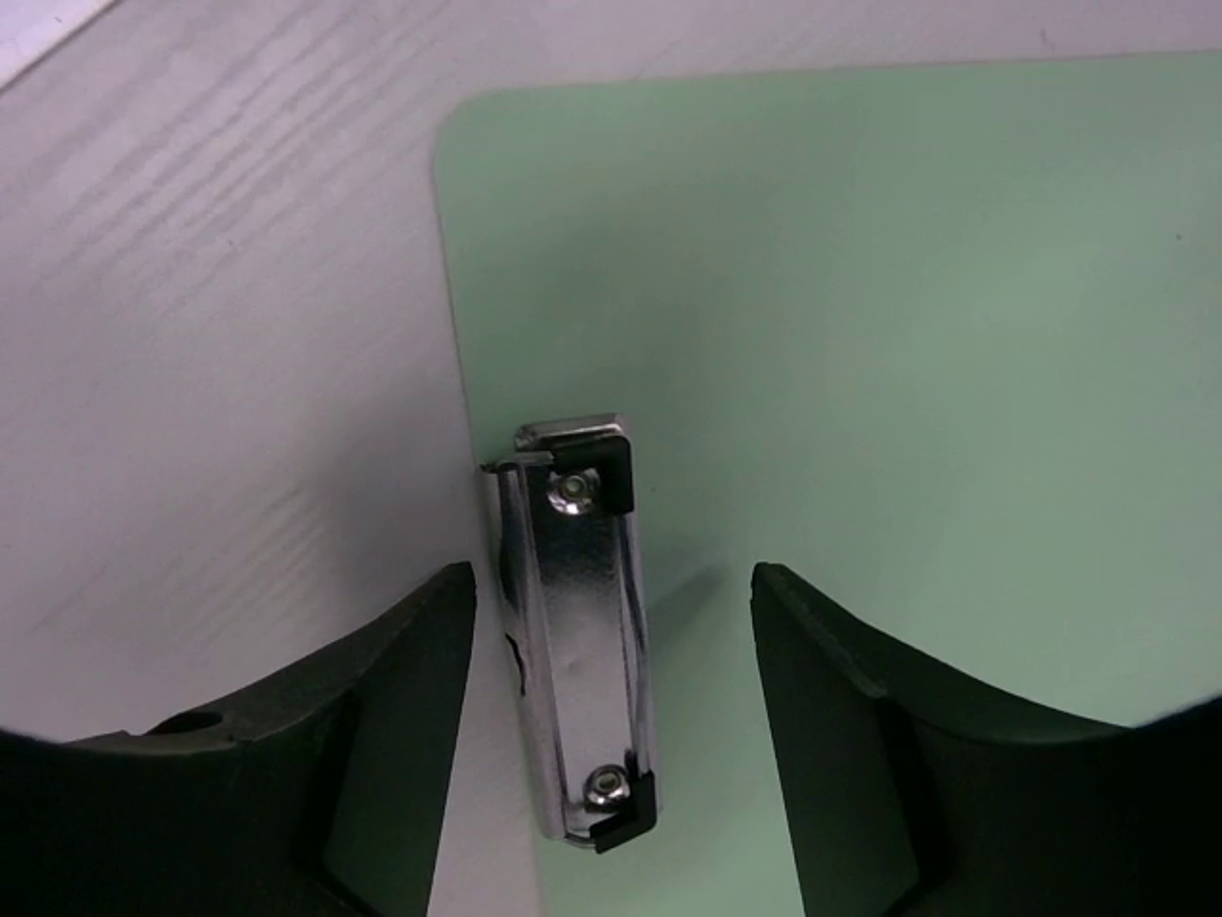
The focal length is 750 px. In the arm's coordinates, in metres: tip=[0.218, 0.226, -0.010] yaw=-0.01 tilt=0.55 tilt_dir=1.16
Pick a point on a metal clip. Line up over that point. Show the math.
Metal clip: at (562, 491)
Where the gripper would land: (610, 581)
Gap right in the image ≈ -0.009 m
Gap up in the image ≈ 0.021 m
Image right, in the arm's axes = (cos(yaw), sin(yaw)) = (cos(-0.01), sin(-0.01)) = (1.000, -0.010)
Image up, in the arm's axes = (-sin(yaw), cos(yaw)) = (0.010, 1.000)
Move = gap right · image right + gap up · image up = -0.009 · (1.000, -0.010) + 0.021 · (0.010, 1.000) = (-0.009, 0.021) m
Goal = tip + move = (0.218, 0.226) + (-0.009, 0.021) = (0.209, 0.247) m
Length of the move = √((-0.009)² + 0.021²) = 0.023 m
Lined up already (within 0.02 m)? 0.023 ≥ 0.02, so no
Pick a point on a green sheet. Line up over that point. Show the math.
Green sheet: at (898, 314)
Where the gripper would land: (610, 581)
Gap right in the image ≈ 0.066 m
Gap up in the image ≈ 0.049 m
Image right, in the arm's axes = (cos(yaw), sin(yaw)) = (cos(-0.01), sin(-0.01)) = (1.000, -0.010)
Image up, in the arm's axes = (-sin(yaw), cos(yaw)) = (0.010, 1.000)
Move = gap right · image right + gap up · image up = 0.066 · (1.000, -0.010) + 0.049 · (0.010, 1.000) = (0.066, 0.048) m
Goal = tip + move = (0.218, 0.226) + (0.066, 0.048) = (0.284, 0.274) m
Length of the move = √(0.066² + 0.048²) = 0.082 m
Lined up already (within 0.02 m)? 0.082 ≥ 0.02, so no
